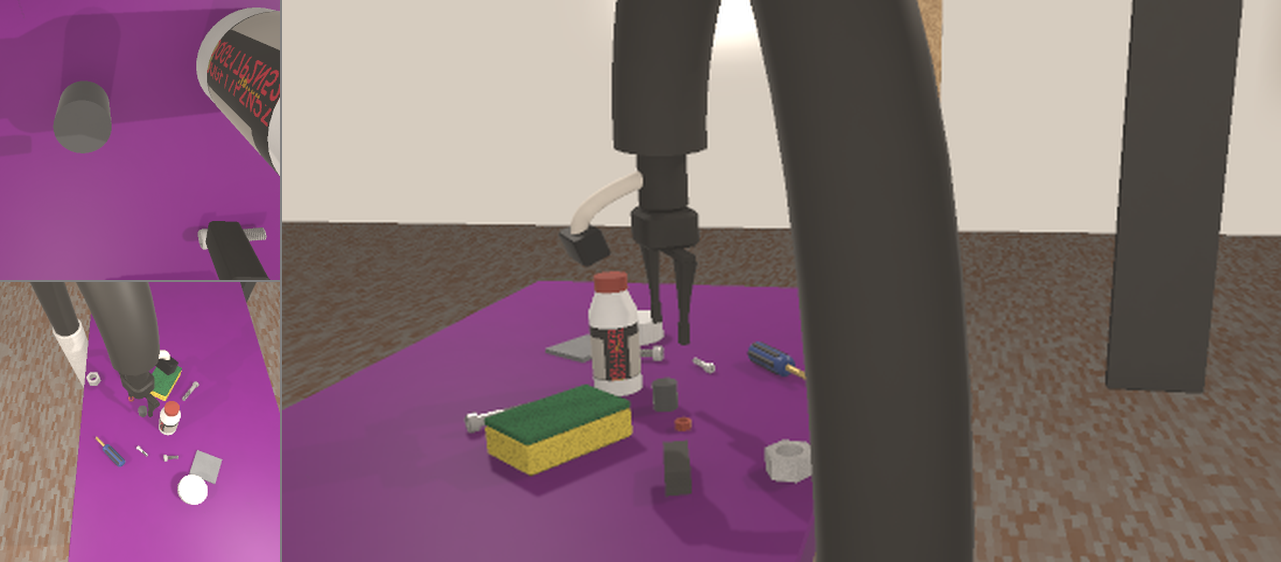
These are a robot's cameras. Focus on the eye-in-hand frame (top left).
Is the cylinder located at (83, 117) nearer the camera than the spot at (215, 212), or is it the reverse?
The cylinder located at (83, 117) is nearer the lens.
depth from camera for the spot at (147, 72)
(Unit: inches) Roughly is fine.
The camera is 6 in from the spot at (147, 72).
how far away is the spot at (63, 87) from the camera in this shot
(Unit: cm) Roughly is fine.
Looks like 14 cm.
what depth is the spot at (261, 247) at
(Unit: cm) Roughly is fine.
It's 20 cm away.
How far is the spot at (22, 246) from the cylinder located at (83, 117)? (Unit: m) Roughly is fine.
Close to 0.09 m.
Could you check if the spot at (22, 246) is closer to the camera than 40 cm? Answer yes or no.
yes
